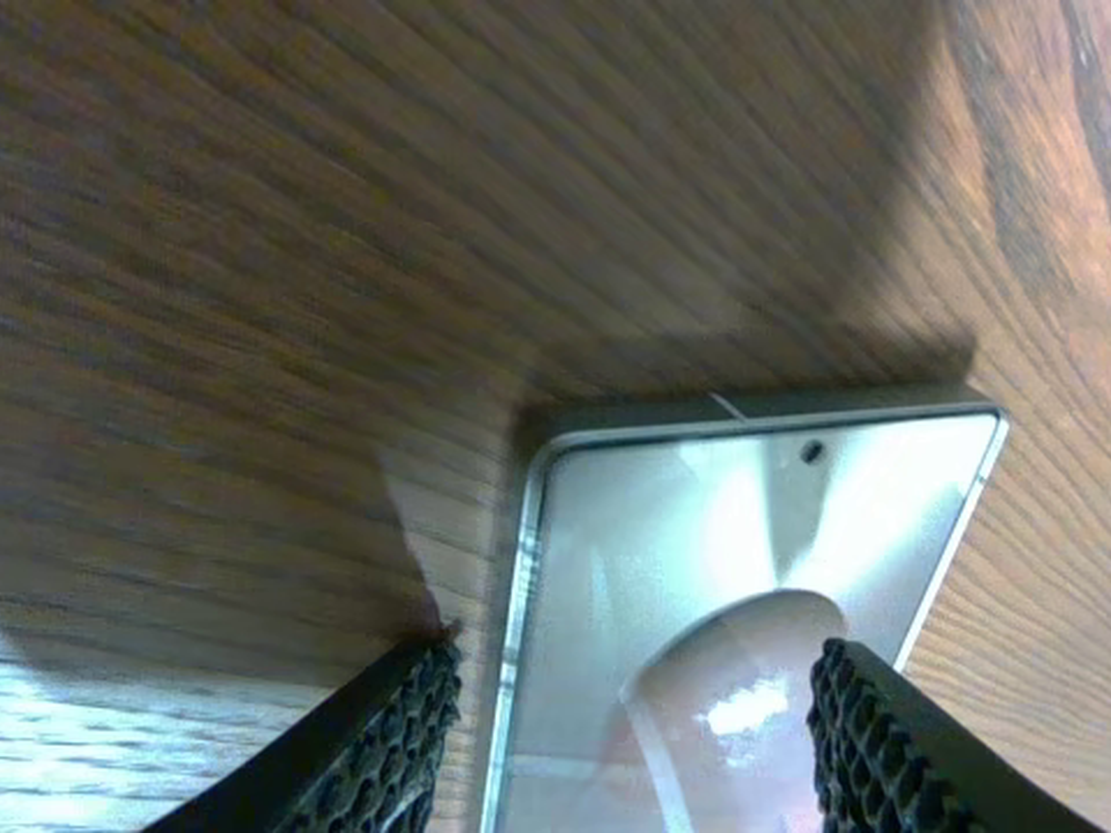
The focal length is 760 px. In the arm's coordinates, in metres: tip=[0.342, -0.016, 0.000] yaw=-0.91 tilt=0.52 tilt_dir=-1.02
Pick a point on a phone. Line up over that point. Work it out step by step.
Phone: pixel (709, 500)
Spot straight below the gripper: (598, 646)
Error right in the image: about 0.015 m
Error up in the image: about 0.020 m
Image right, in the arm's axes = (cos(yaw), sin(yaw)) = (cos(-0.91), sin(-0.91)) = (0.614, -0.790)
Image up, in the arm's axes = (-sin(yaw), cos(yaw)) = (0.790, 0.614)
Move = error right * image right + error up * image up = 0.015 * (0.614, -0.790) + 0.020 * (0.790, 0.614) = (0.025, 0.000) m
Target = tip + move = (0.342, -0.016) + (0.025, 0.000) = (0.367, -0.016) m
Length of the move = sqrt(0.025^2 + 0.000^2) = 0.025 m
Lined up before the move (within 0.02 m)? 0.025 >= 0.02, so no
